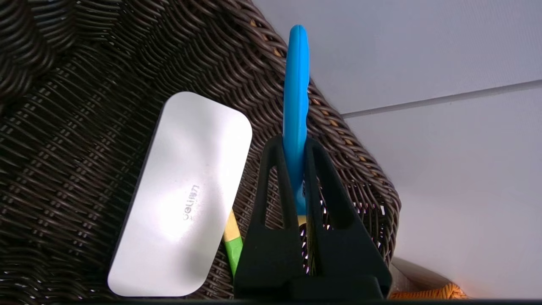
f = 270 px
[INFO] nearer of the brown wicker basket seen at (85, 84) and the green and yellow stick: the brown wicker basket
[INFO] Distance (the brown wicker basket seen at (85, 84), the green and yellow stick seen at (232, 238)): 16.0 cm
